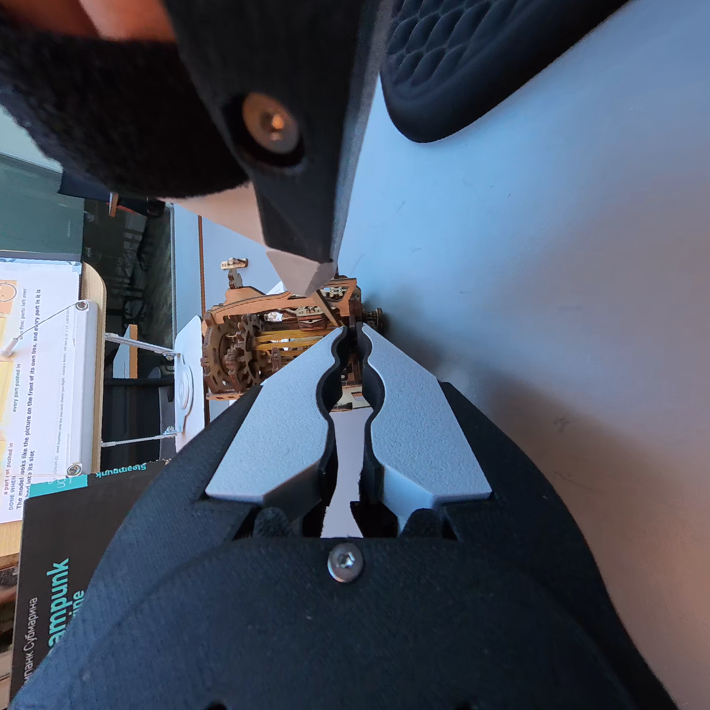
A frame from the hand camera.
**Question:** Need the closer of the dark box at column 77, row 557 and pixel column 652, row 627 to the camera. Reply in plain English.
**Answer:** Pixel column 652, row 627 is nearer.

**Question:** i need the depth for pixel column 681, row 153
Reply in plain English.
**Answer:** Around 9.9 centimeters.

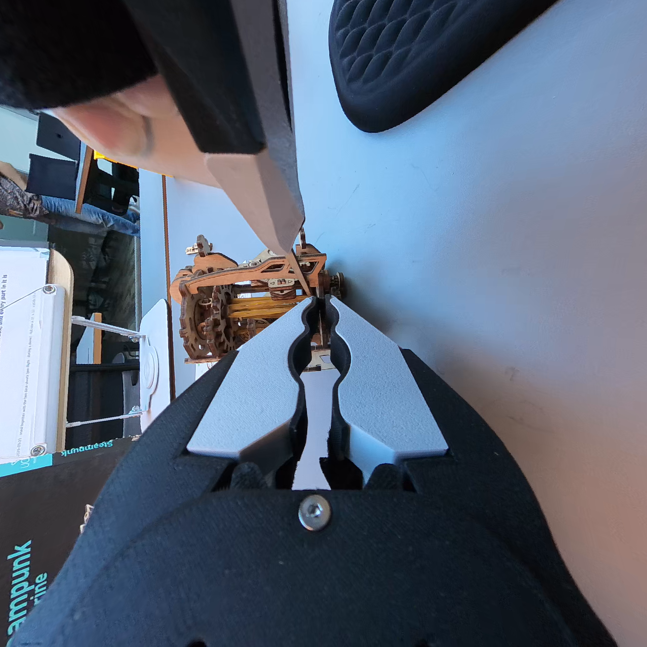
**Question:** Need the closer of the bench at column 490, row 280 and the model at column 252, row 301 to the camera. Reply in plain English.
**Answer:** The bench is nearer.

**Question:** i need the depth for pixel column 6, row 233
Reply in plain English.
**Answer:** Around 332.2 centimeters.

